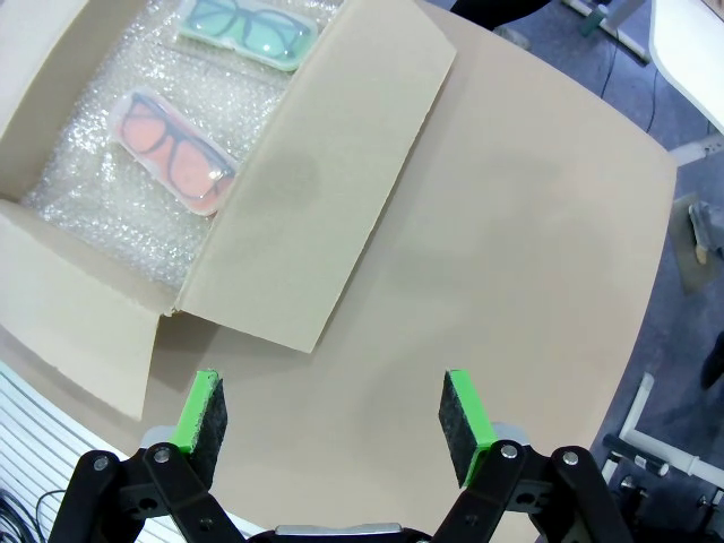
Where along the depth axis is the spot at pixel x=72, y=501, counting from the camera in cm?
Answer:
~7 centimeters
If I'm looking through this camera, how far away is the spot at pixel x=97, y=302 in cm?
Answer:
~26 centimeters
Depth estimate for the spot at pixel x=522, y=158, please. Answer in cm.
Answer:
~39 centimeters
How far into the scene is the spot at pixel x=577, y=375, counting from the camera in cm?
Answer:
~39 centimeters
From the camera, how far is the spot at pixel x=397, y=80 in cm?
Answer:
~33 centimeters
